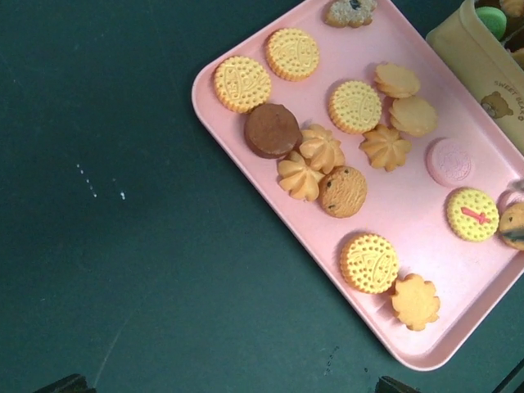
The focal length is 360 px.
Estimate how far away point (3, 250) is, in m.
0.253
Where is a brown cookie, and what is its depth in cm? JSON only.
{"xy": [342, 184], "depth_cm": 28.5}
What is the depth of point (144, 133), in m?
0.284
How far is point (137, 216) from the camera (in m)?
0.272
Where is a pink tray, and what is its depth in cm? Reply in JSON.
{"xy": [472, 269], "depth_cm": 30.8}
